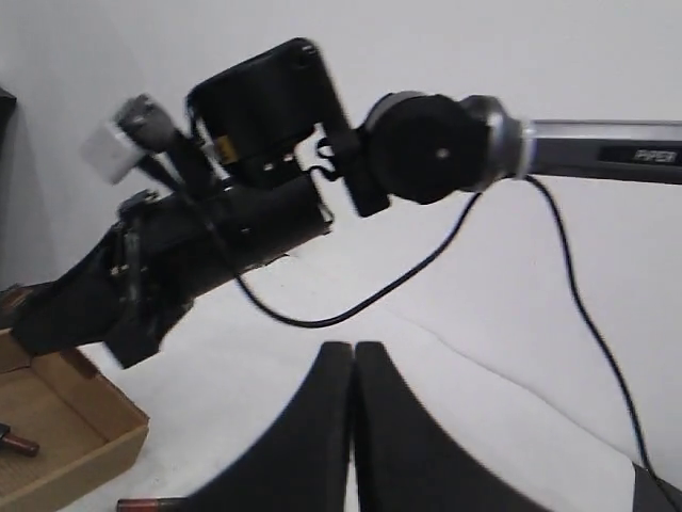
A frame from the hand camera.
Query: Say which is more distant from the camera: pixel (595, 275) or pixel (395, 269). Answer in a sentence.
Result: Depth comparison of pixel (595, 275) and pixel (395, 269): the farther is pixel (395, 269).
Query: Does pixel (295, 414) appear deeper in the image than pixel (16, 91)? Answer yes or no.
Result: no
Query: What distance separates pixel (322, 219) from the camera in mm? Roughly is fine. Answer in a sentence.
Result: Measured from the camera, pixel (322, 219) is 317 mm away.
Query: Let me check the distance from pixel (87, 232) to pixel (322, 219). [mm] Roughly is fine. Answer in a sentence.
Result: Measured point to point, pixel (87, 232) and pixel (322, 219) are 1063 mm apart.
